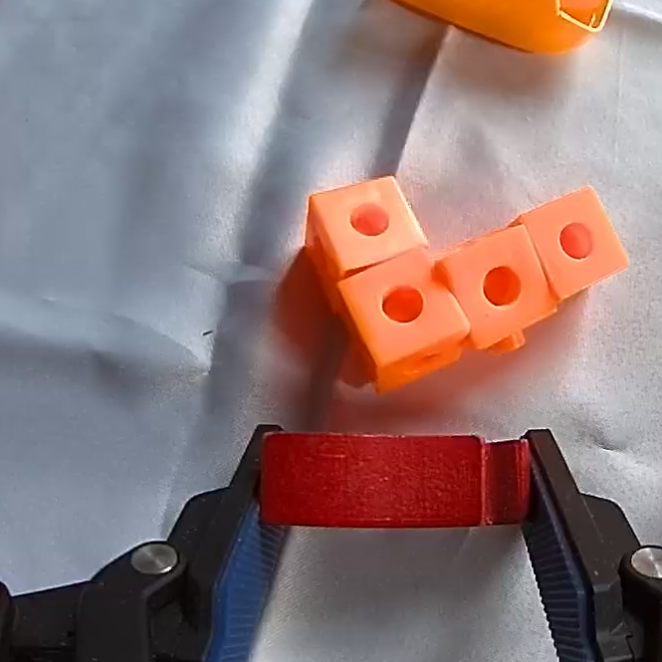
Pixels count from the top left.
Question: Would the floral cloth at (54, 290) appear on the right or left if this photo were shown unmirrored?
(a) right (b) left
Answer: b

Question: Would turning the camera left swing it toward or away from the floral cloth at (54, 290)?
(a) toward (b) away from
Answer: a

